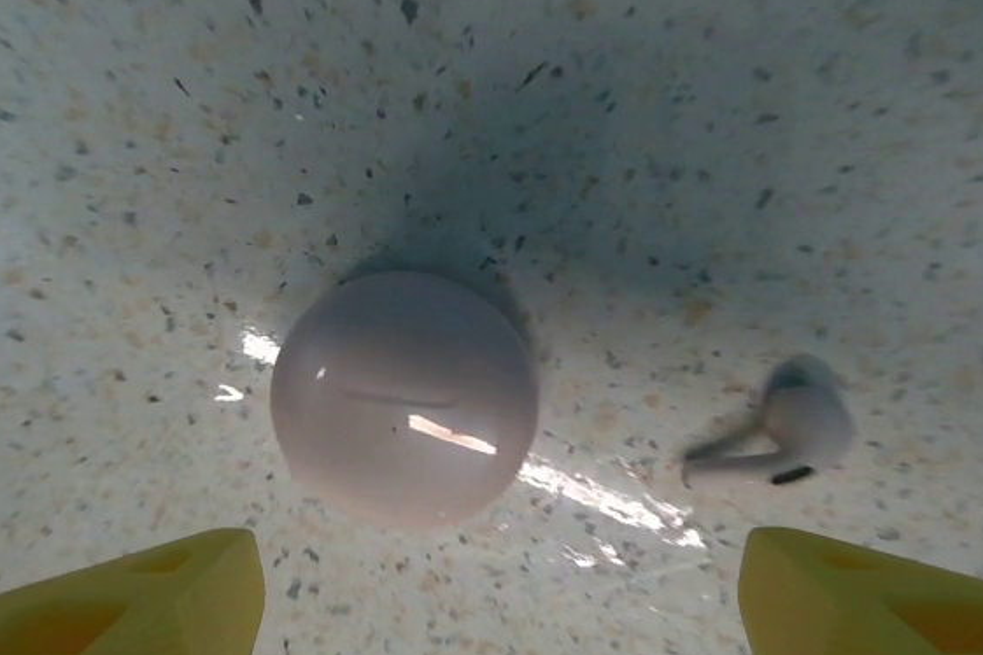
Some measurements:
Is the round case @ (403, 393) too wide to fit between the fingers when they open to 0.02m? -> Yes.
Does the blurred earbud need moving right or left to be centred horizontally in the frame? -> left
Horizontal direction for moving the round case @ (403, 393) to the blurred earbud? (left/right) -> right
